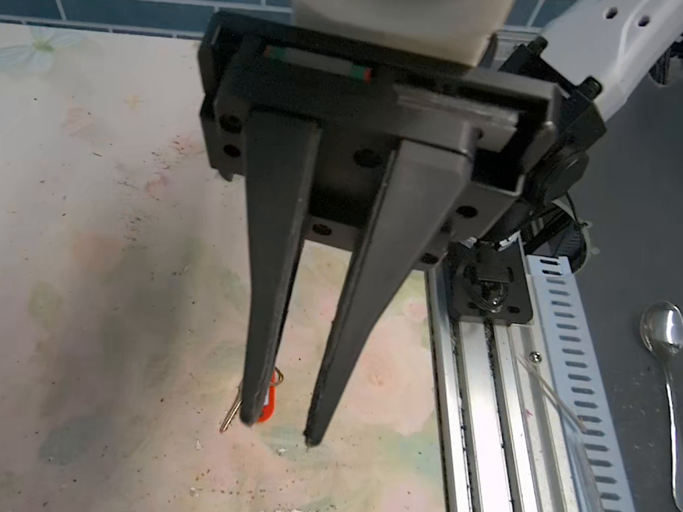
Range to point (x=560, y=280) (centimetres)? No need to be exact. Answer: Approx. 46 centimetres.
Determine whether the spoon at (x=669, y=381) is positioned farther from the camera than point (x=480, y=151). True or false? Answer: True.
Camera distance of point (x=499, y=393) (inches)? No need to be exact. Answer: Approx. 15 inches.
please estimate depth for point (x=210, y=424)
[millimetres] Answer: Approx. 319 millimetres.
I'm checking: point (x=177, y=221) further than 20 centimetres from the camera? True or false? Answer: True.
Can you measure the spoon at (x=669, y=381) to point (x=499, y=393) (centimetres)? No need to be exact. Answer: Approx. 14 centimetres.
